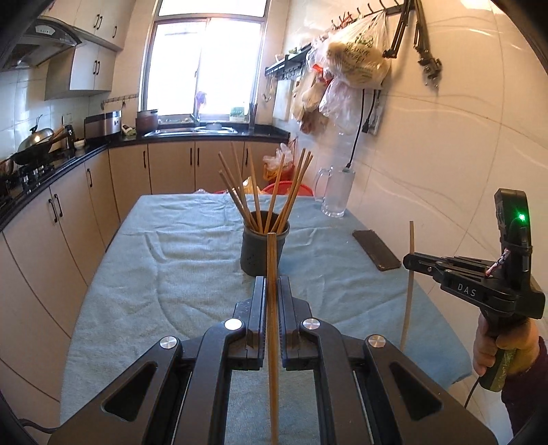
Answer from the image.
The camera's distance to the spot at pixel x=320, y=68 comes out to 749 mm.
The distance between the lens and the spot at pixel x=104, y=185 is 1183 mm.
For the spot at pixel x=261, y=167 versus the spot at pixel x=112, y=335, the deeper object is the spot at pixel x=261, y=167.
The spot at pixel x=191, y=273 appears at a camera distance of 365 mm.
